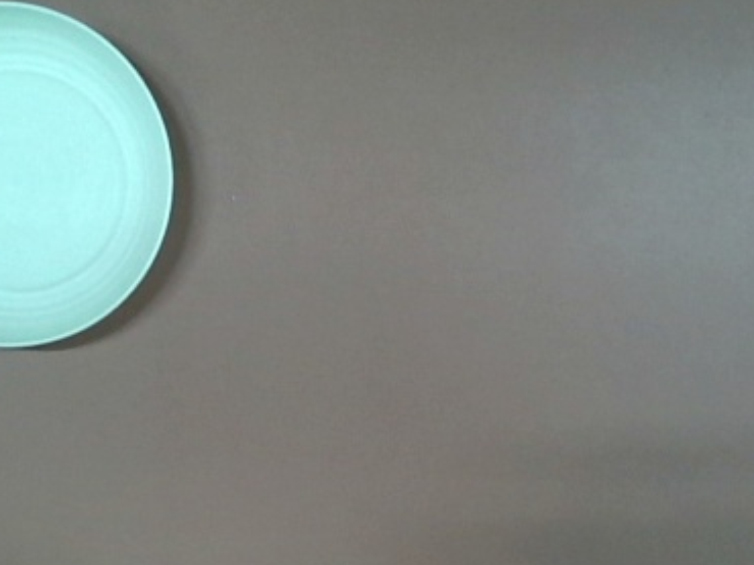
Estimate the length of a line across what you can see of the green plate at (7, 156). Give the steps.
True size ≈ 22.9 cm
Edge pixels: (4, 3), (4, 345)
Apparent size = 345 − 3 = 342 px
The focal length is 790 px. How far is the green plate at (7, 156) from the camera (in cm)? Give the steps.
Depth = focal length × true size ÷ apparent size = 790 × 22.9 ÷ 342 = 52.9 cm
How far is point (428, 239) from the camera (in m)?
0.55
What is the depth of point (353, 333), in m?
0.56
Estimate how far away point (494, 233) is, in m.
0.55
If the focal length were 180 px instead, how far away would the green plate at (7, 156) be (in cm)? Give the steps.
Depth = focal length × true size ÷ apparent size = 180 × 22.9 ÷ 342 = 12.1 cm
